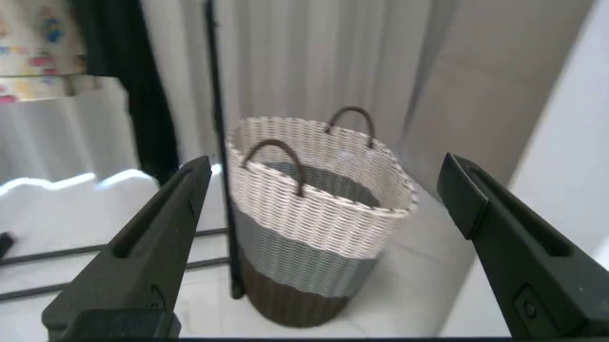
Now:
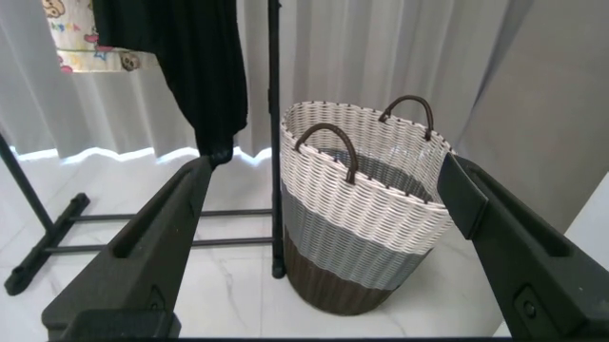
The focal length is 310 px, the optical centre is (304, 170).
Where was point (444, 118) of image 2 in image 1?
[384, 126]
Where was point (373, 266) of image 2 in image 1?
[329, 275]
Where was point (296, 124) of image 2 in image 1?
[243, 141]
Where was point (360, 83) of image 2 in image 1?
[304, 95]
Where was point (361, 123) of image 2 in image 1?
[307, 136]
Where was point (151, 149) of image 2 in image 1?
[90, 174]
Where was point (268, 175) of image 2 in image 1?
[218, 194]
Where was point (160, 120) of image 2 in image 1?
[96, 144]
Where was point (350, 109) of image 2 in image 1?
[295, 123]
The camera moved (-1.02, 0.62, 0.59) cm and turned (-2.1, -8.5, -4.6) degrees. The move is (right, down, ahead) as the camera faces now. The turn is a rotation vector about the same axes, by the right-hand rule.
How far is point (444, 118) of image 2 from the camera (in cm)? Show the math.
In image 1: (384, 126)
Lens distortion: small
Without the rotation = (384, 126) rotated by (2.1, 8.5, 4.6) degrees = (440, 121)
Disparity in x = 440 − 444 = -4 px, too small to triangulate
Depth ≈ 157.2 cm
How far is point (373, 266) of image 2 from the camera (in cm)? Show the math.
In image 1: (329, 275)
Lens distortion: small
Without the rotation = (329, 275) rotated by (2.1, 8.5, 4.6) degrees = (367, 268)
Disparity in x = 367 − 373 = -6 px, too small to triangulate
Depth ≈ 68.2 cm
